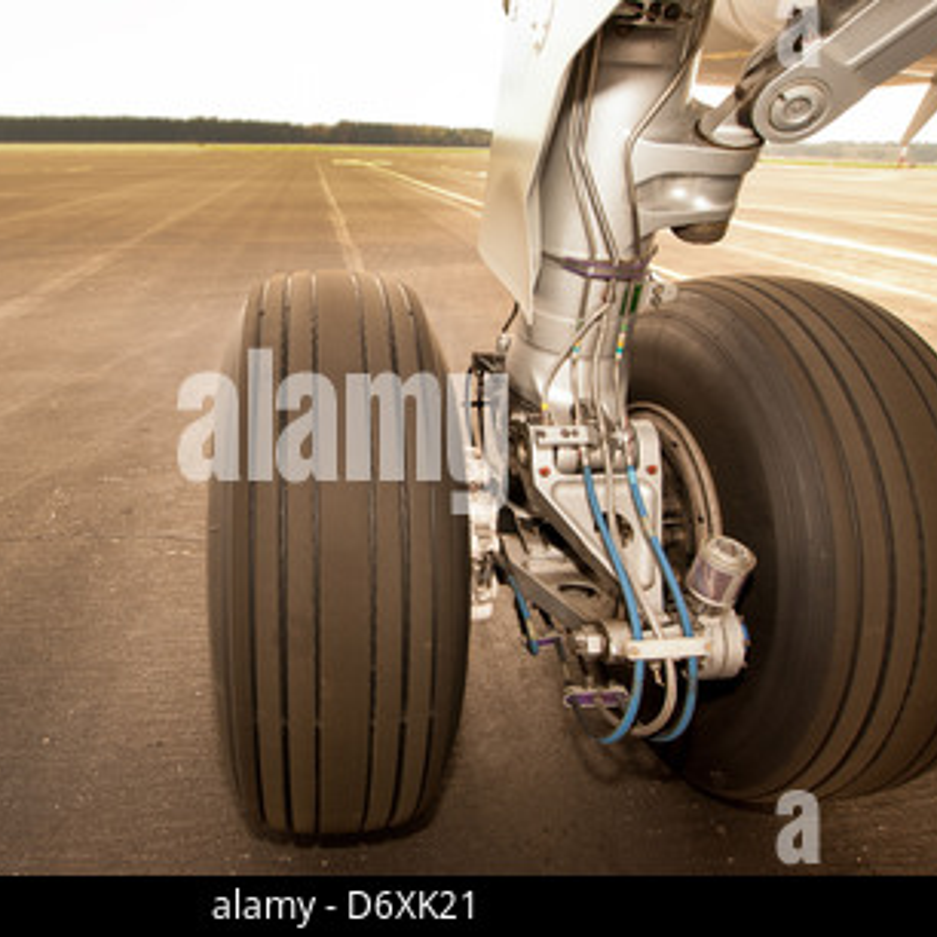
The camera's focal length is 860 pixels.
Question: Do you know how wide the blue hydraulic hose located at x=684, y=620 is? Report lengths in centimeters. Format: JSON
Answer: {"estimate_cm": 2}

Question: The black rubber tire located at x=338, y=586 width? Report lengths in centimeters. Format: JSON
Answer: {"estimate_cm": 44}

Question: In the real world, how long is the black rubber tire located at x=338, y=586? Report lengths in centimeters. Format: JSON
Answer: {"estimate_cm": 95}

